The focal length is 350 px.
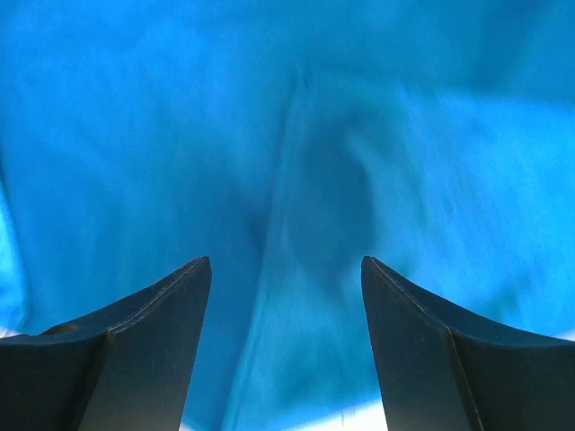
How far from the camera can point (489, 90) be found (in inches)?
5.91

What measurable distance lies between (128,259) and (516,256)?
0.20 meters

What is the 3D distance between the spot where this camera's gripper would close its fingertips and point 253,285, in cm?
5.0

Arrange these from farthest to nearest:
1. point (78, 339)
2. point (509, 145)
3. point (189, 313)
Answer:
point (509, 145), point (189, 313), point (78, 339)

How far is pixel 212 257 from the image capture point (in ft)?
0.64

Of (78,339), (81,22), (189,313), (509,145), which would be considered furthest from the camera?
(81,22)

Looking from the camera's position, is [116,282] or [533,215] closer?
[533,215]

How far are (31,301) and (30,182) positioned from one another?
80 mm

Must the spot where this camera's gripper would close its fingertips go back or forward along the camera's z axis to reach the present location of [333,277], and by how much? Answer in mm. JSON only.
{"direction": "forward", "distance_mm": 32}

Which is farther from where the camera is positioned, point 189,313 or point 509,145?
point 509,145

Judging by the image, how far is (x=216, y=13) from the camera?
0.17 metres

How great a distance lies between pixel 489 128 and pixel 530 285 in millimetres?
75

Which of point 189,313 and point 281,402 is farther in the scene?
point 281,402

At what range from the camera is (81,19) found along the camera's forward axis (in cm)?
18.6

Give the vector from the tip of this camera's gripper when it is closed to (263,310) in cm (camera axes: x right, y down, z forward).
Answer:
(-1.2, 3.1, 4.5)

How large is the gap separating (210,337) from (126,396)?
0.443ft

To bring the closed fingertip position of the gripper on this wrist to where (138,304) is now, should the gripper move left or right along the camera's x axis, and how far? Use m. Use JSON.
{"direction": "left", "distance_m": 0.038}

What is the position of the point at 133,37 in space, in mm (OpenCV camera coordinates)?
(-80, -95, 182)

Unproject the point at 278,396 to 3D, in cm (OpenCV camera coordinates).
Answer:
(-0.6, 10.2, 20.2)

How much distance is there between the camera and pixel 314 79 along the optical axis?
0.17 meters

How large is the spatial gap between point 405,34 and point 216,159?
0.11 metres

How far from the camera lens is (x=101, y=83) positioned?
190 mm

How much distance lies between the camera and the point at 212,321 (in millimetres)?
203

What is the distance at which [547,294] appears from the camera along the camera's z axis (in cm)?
16.0

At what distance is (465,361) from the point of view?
0.203 feet

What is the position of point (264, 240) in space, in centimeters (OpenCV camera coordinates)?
(-1.2, 1.1, 18.6)

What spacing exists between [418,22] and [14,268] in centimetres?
27.2
